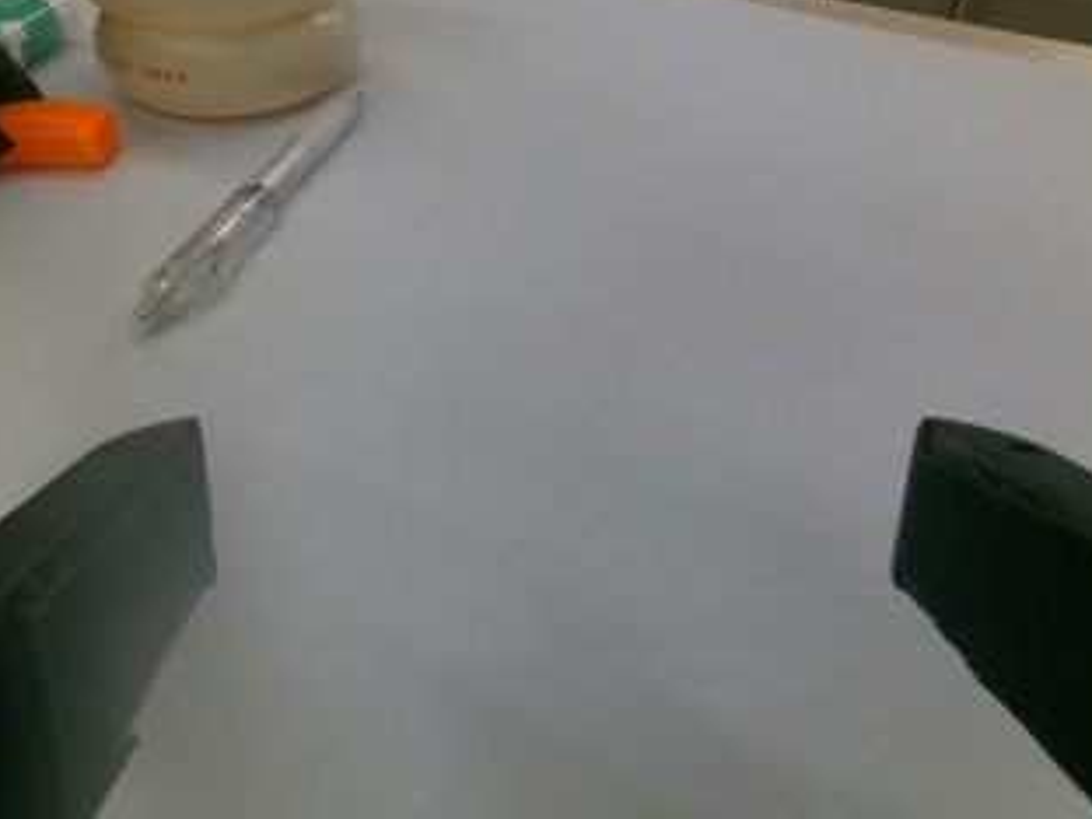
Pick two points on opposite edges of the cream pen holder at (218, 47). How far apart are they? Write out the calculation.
Actual span ≈ 9.1 cm
Edges: (99, 49), (355, 49)
Span in the image = 355 - 99 = 256 px
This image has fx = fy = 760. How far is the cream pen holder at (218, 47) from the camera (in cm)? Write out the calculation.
Depth = focal length · actual span / span in the image = 760 · 9.1 / 256 = 27.0 cm
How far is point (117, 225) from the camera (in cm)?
23.5
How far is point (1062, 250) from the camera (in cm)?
22.3
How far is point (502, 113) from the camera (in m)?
0.288
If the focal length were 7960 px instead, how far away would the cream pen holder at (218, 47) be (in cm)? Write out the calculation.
Depth = focal length · actual span / span in the image = 7960 · 9.1 / 256 = 283.0 cm
